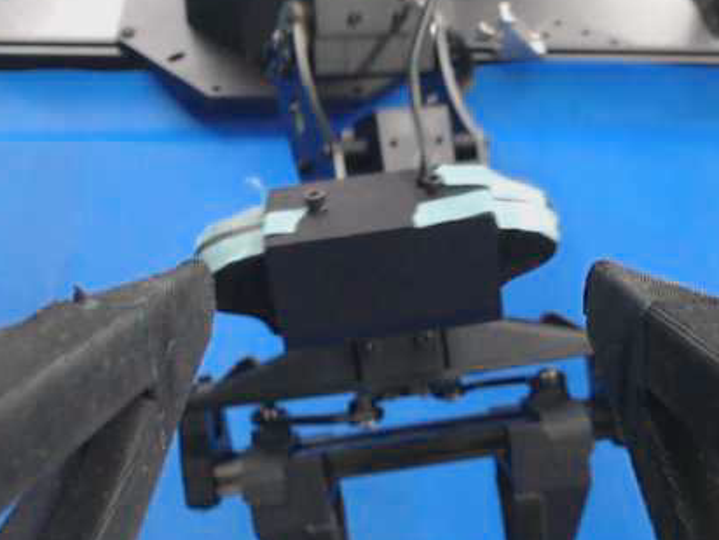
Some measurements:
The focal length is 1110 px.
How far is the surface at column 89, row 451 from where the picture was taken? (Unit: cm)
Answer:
Somewhere near 14.0 cm.
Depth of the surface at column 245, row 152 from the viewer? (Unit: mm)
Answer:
606 mm or so.
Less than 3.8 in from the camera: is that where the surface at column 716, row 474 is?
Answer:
nope
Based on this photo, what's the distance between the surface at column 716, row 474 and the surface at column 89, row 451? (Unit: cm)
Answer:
About 7.7 cm, straight-line.
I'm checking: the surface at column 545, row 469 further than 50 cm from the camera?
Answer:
nope
